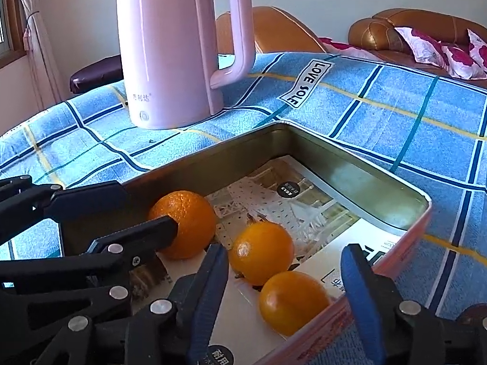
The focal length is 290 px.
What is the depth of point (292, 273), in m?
0.143
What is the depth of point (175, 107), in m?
0.335
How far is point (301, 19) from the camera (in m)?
2.101
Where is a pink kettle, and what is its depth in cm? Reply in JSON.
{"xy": [175, 78], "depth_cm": 31.8}
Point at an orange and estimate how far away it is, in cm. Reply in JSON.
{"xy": [188, 209], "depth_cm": 17.1}
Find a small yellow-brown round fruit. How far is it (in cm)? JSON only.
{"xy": [261, 251], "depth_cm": 15.5}
